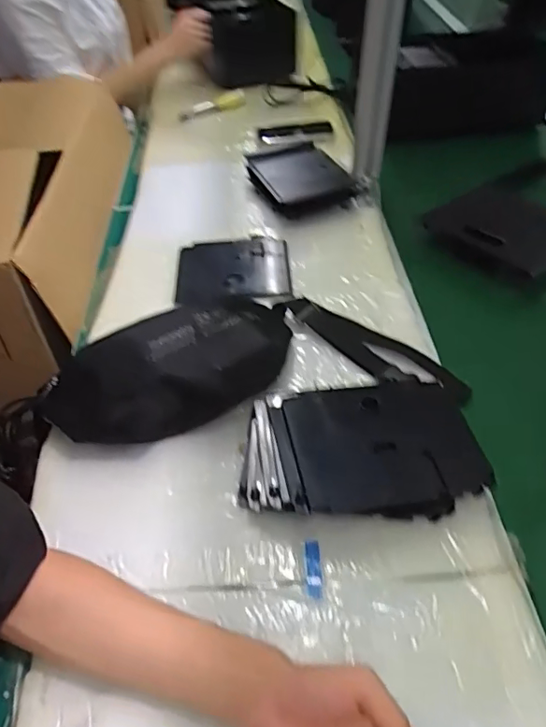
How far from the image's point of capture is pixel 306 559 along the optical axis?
1.528ft

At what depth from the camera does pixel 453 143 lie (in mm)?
1180

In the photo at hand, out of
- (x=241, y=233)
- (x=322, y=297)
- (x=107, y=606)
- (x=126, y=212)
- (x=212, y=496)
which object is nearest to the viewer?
(x=107, y=606)

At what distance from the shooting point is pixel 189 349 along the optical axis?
56.5 cm

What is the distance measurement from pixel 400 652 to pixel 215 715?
14.5 cm

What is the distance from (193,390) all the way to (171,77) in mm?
1080

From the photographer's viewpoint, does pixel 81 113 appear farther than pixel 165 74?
No

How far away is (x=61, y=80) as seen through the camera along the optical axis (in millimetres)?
1065

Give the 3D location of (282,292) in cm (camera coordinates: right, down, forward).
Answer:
(1.3, -9.3, 71.3)

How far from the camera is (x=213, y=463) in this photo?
0.54 metres

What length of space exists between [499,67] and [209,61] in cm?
65.6

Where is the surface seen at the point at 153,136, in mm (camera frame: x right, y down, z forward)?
(-265, -503, 1201)

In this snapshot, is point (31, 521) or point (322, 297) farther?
point (322, 297)

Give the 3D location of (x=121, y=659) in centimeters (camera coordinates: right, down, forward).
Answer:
(-10.8, 21.0, 38.4)

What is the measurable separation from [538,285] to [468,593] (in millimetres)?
503

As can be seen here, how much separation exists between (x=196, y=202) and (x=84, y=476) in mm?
673

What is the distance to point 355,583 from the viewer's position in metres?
0.45

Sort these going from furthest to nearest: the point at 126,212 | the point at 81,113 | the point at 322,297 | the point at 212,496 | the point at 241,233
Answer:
the point at 81,113 → the point at 126,212 → the point at 241,233 → the point at 322,297 → the point at 212,496

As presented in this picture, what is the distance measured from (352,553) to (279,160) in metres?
0.68

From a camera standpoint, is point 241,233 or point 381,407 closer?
point 381,407

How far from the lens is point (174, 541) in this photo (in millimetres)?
485

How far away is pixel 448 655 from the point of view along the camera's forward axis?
0.41 m

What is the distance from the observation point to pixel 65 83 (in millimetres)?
1061
